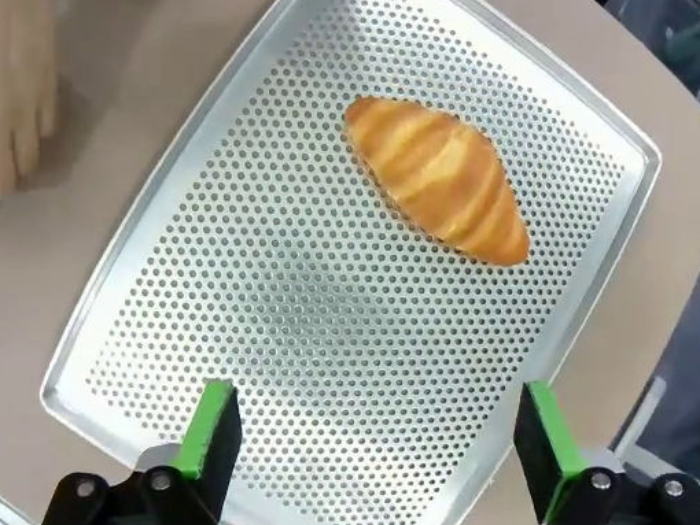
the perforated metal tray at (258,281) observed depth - 31.4 cm.
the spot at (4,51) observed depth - 20.0 cm.
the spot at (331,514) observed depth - 32.7 cm.
